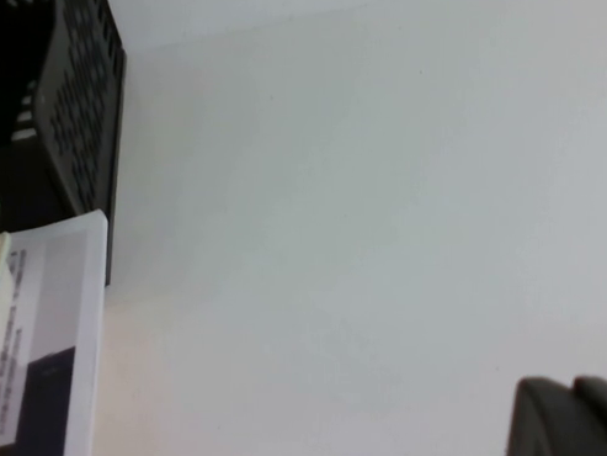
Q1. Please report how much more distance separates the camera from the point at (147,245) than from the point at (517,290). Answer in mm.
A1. 54 mm

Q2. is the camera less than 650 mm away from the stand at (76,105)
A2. Yep

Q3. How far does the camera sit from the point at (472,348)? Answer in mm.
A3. 320 mm

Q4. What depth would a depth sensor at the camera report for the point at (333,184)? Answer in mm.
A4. 413 mm

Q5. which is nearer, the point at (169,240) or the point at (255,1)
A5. The point at (169,240)

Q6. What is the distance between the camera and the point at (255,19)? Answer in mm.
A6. 565 mm

